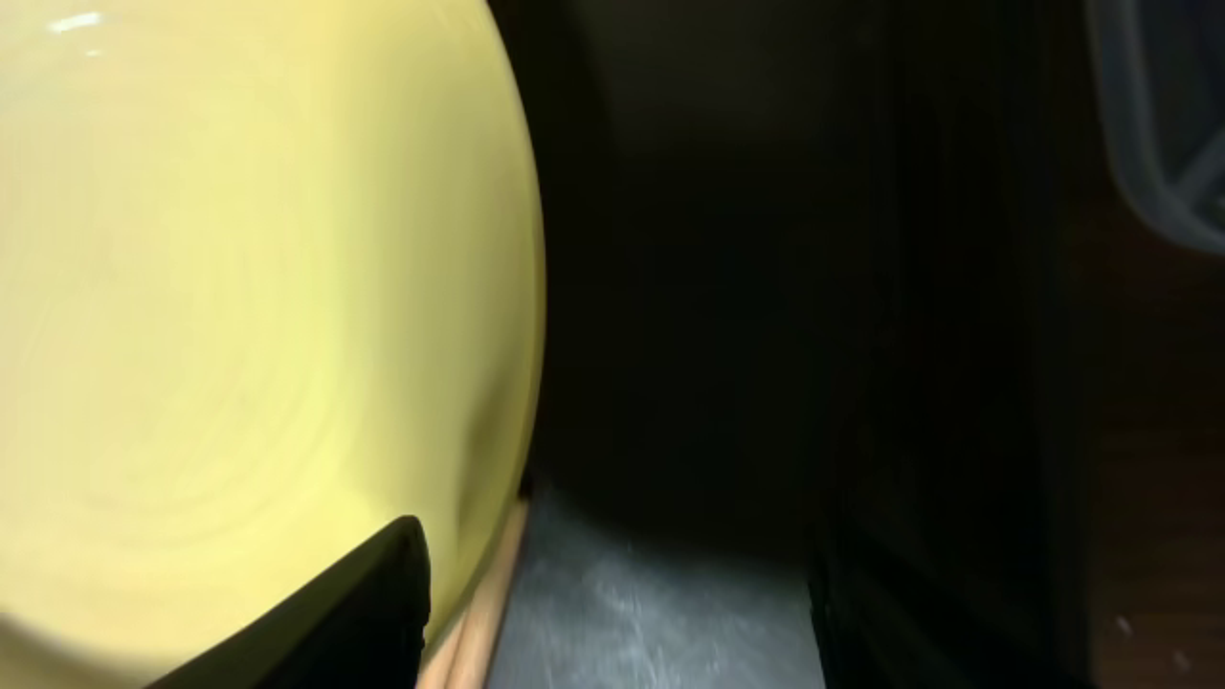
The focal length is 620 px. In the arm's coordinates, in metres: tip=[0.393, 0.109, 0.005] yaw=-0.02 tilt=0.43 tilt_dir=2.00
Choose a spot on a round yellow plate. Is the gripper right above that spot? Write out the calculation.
Round yellow plate: at (274, 286)
Going straight down, the gripper lands at: (622, 537)
Offset right in the image ≈ -0.064 m
Offset up in the image ≈ 0.044 m
Image right, in the arm's axes = (cos(yaw), sin(yaw)) = (cos(-0.02), sin(-0.02)) = (1.000, -0.020)
Image up, in the arm's axes = (-sin(yaw), cos(yaw)) = (0.020, 1.000)
Move = offset right * image right + offset up * image up = -0.064 * (1.000, -0.020) + 0.044 * (0.020, 1.000) = (-0.063, 0.045) m
Goal = tip + move = (0.393, 0.109) + (-0.063, 0.045) = (0.330, 0.154) m
Distance to move = sqrt((-0.063)^2 + 0.045^2) = 0.077 m
Lined up (within 0.02 m)? 0.077 >= 0.02, so no
